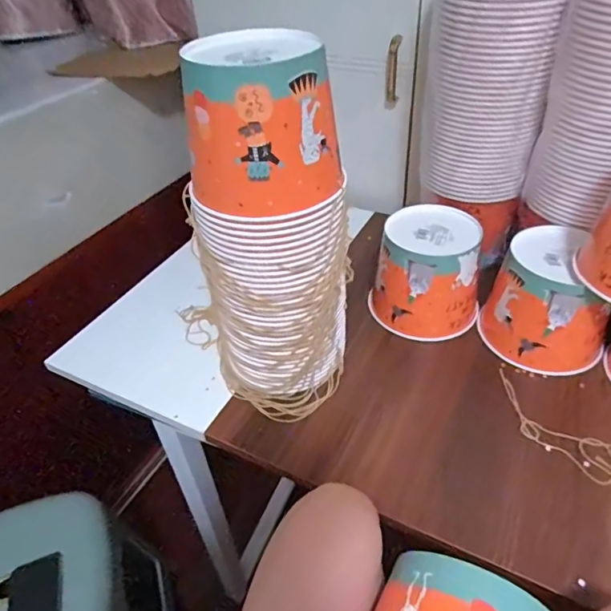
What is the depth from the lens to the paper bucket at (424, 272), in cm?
69.8
